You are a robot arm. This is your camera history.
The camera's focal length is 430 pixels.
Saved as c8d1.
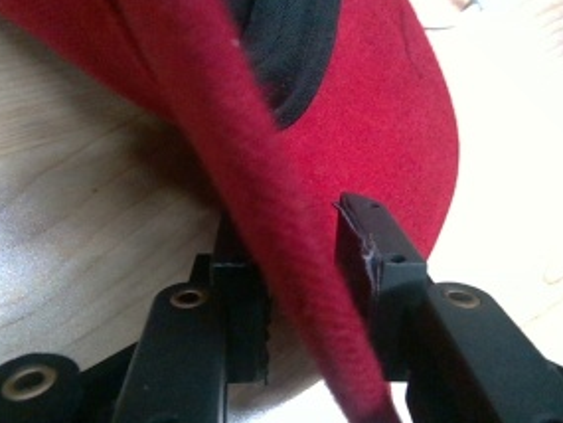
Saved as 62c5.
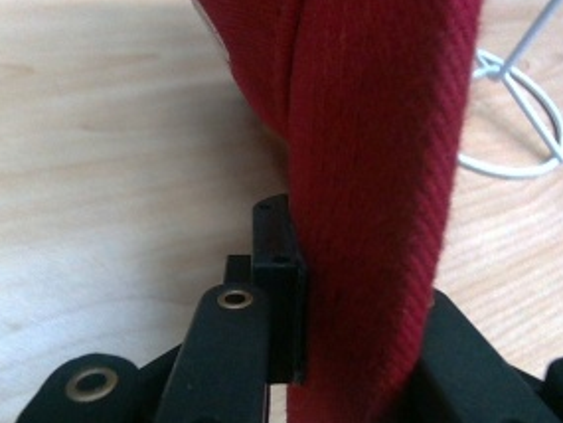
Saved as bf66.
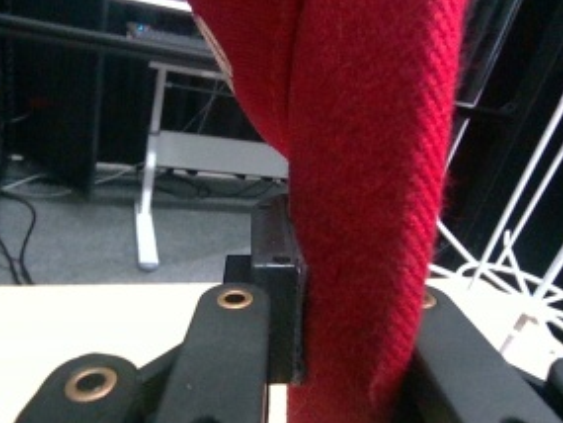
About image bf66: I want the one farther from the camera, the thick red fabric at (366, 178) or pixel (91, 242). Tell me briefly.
Pixel (91, 242), I'd say.
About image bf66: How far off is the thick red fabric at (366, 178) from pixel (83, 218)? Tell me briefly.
approx 1.775 m
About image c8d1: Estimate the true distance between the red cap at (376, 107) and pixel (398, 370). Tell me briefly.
roughly 0.122 m
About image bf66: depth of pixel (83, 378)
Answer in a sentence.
The camera is 0.058 m from pixel (83, 378).
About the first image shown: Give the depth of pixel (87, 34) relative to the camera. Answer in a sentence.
I'd say 0.104 m.
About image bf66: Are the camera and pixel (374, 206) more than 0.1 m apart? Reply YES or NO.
NO
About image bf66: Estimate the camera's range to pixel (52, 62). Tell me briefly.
Looks like 1.498 m.
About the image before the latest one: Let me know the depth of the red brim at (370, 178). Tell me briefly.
Around 0.064 m.
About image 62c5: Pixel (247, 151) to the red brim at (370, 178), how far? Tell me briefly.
0.173 m
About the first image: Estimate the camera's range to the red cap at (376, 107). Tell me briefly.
Roughly 0.180 m from the viewpoint.
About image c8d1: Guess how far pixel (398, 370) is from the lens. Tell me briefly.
0.084 m, roughly.
